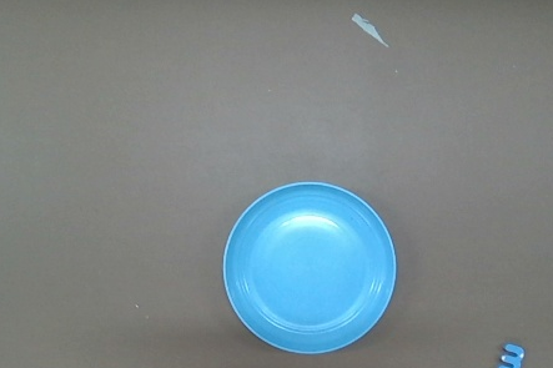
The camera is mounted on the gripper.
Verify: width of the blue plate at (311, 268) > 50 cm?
no
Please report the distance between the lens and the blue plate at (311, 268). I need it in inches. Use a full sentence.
From the lens, the blue plate at (311, 268) is about 22 in away.
